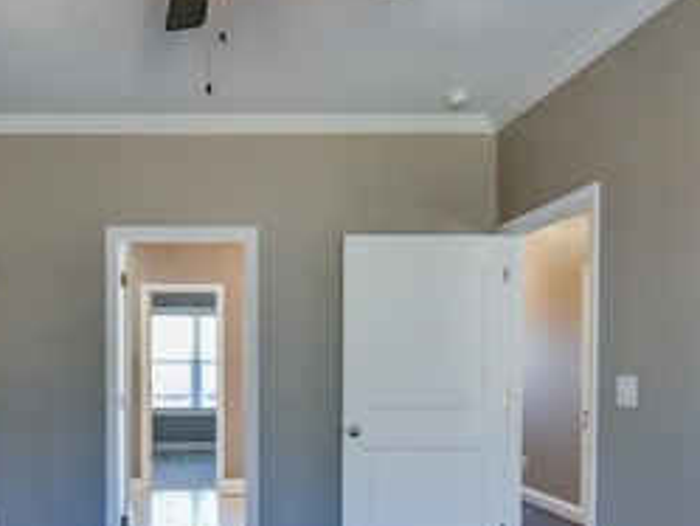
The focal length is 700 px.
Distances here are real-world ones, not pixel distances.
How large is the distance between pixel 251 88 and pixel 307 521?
2.32 m

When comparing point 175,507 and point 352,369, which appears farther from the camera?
point 175,507

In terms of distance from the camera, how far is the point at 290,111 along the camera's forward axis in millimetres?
3948

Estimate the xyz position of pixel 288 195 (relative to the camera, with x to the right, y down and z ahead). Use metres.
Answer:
(-0.39, -0.35, 4.04)

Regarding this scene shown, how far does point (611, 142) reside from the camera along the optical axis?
3.29 meters

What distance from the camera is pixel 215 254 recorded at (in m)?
7.19

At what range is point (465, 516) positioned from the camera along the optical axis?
12.7 feet

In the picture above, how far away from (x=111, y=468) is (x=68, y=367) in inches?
24.4

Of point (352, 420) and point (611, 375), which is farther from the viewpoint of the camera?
point (352, 420)

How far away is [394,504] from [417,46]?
2.27 meters

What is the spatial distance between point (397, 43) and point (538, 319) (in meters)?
3.82

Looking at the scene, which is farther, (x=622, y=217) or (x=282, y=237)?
(x=282, y=237)

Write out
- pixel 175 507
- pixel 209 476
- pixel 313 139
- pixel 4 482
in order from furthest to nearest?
pixel 209 476 > pixel 175 507 > pixel 313 139 > pixel 4 482

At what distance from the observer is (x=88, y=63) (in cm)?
314

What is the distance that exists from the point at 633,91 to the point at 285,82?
4.77ft

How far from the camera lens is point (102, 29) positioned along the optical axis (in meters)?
2.85

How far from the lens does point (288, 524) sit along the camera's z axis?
3765 mm

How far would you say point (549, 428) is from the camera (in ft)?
20.4

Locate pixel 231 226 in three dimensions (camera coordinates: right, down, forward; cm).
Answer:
(-69, -19, 393)

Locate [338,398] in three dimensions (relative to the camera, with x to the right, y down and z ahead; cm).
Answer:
(-9, 78, 395)

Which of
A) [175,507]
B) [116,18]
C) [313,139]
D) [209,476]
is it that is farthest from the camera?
[209,476]

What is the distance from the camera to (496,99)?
13.2ft

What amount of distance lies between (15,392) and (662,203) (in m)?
3.13
